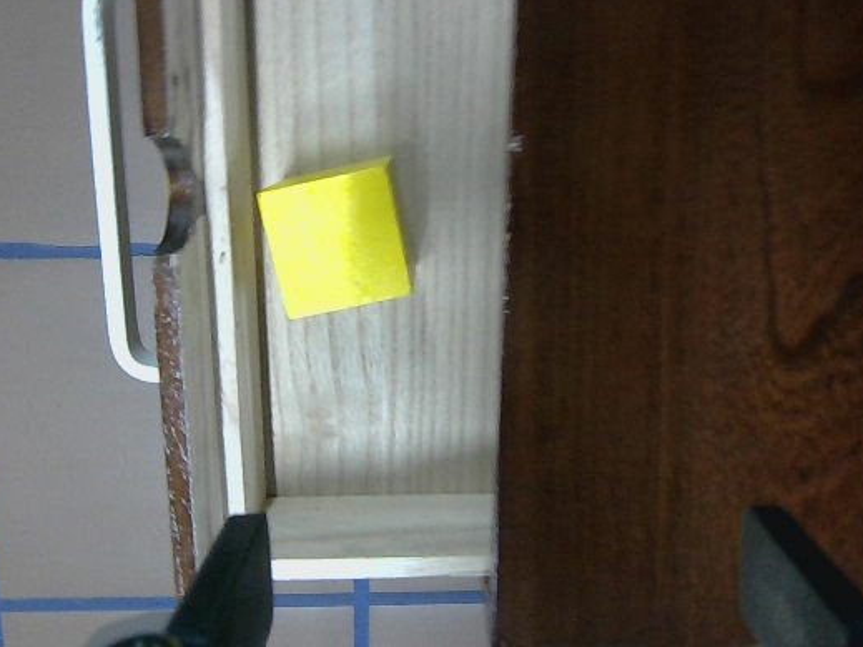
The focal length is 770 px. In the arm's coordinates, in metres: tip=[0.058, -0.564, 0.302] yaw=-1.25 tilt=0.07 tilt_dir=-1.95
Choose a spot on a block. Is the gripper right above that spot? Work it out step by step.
Block: pixel (333, 232)
Spot straight below the gripper: (449, 314)
Error right in the picture ~ -0.045 m
Error up in the picture ~ 0.045 m
Picture right, in the arm's axes = (cos(yaw), sin(yaw)) = (cos(-1.25), sin(-1.25)) = (0.315, -0.949)
Picture up, in the arm's axes = (-sin(yaw), cos(yaw)) = (0.949, 0.315)
Move = error right * picture right + error up * picture up = -0.045 * (0.315, -0.949) + 0.045 * (0.949, 0.315) = (0.029, 0.057) m
Goal = tip + move = (0.058, -0.564) + (0.029, 0.057) = (0.087, -0.507) m
Length of the move = sqrt(0.029**2 + 0.057**2) = 0.064 m
Lined up (within 0.02 m)? 0.064 >= 0.02, so no
